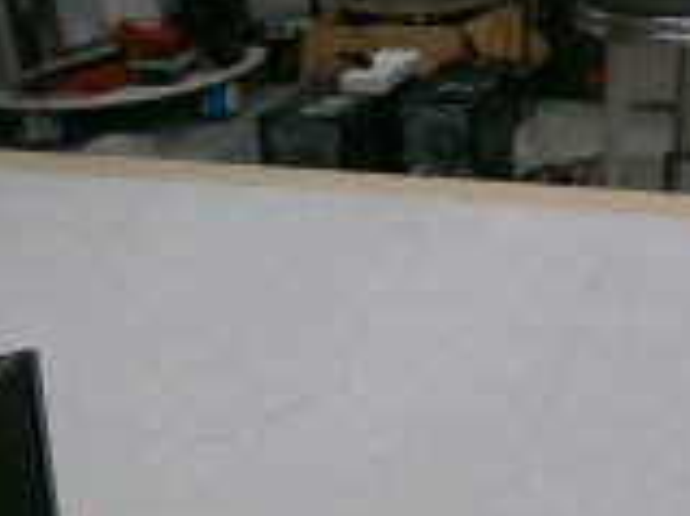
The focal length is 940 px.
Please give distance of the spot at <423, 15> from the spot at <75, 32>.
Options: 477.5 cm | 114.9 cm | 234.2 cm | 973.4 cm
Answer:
114.9 cm
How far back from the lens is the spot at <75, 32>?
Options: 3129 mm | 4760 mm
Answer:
3129 mm
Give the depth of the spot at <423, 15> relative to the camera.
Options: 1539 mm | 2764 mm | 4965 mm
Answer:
2764 mm
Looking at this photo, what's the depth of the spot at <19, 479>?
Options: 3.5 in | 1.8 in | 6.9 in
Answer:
3.5 in
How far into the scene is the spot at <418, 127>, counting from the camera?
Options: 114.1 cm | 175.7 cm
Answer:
175.7 cm
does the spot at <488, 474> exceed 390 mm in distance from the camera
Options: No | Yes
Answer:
No
